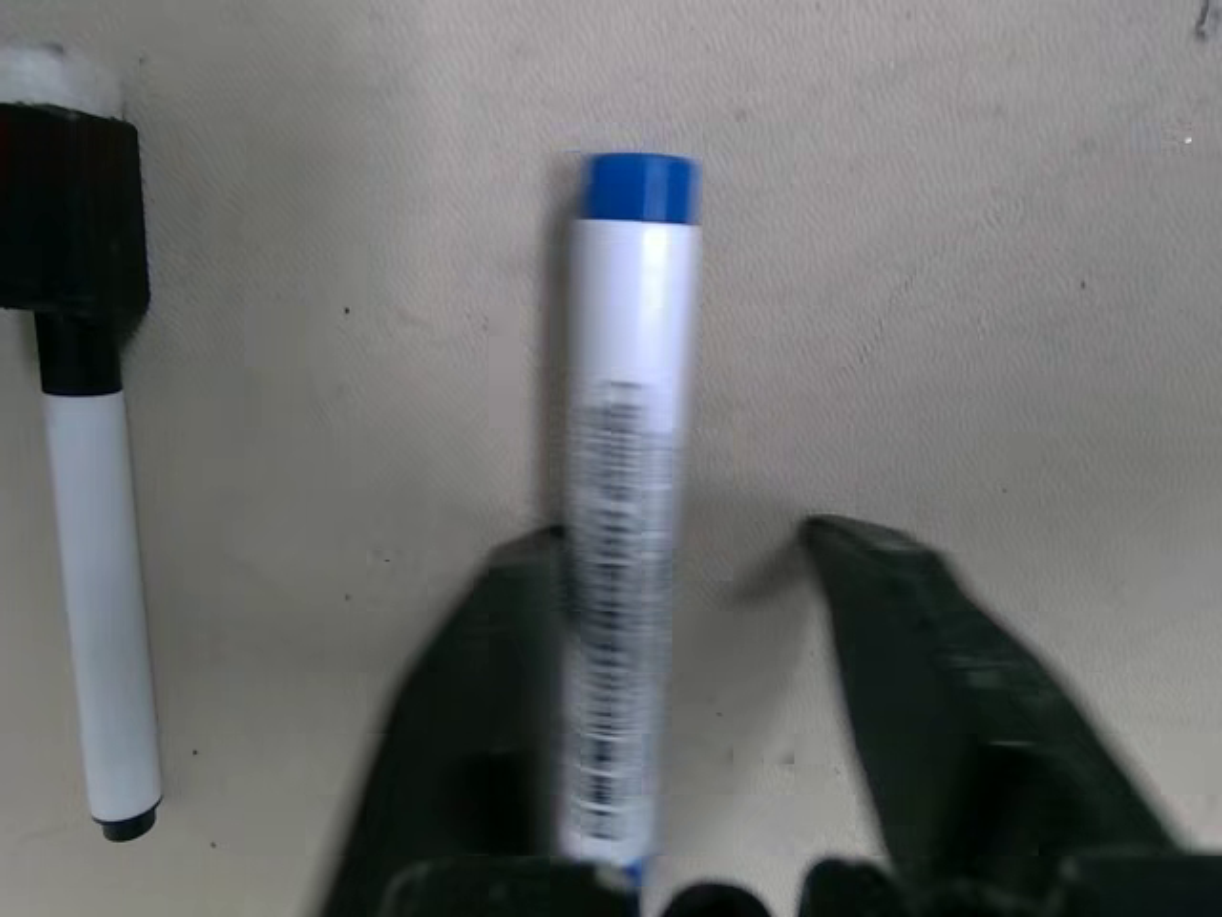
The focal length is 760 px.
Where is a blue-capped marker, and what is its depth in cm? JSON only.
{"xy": [627, 497], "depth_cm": 9.7}
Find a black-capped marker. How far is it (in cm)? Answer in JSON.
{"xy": [94, 554], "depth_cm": 11.0}
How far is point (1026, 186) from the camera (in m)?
0.096
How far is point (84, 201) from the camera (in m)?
0.090
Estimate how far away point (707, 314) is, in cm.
10.1
